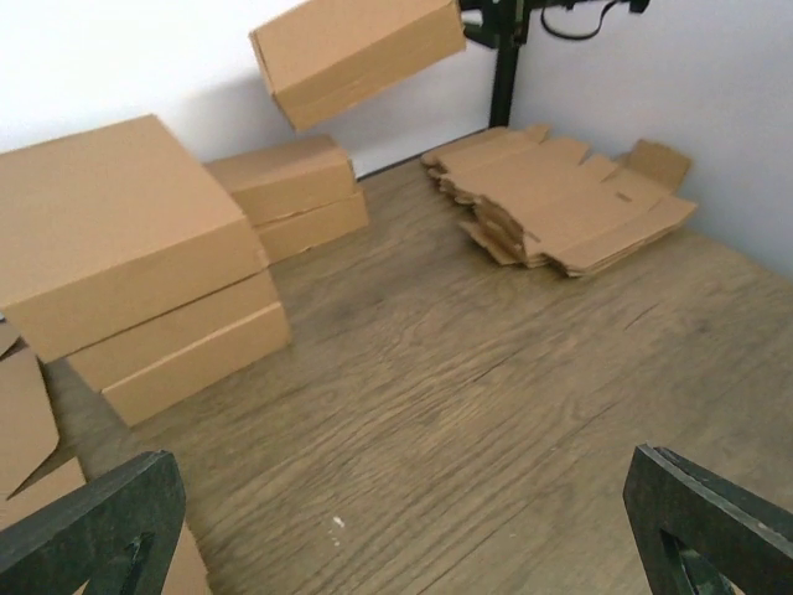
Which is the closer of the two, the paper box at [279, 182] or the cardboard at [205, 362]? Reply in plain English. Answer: When the paper box at [279, 182] and the cardboard at [205, 362] are compared by distance to the camera, the closer is the cardboard.
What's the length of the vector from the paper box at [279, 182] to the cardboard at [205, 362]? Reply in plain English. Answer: The vector from the paper box at [279, 182] to the cardboard at [205, 362] has a length of 0.239m.
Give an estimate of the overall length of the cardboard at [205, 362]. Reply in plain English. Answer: The overall length of the cardboard at [205, 362] works out to 0.179m.
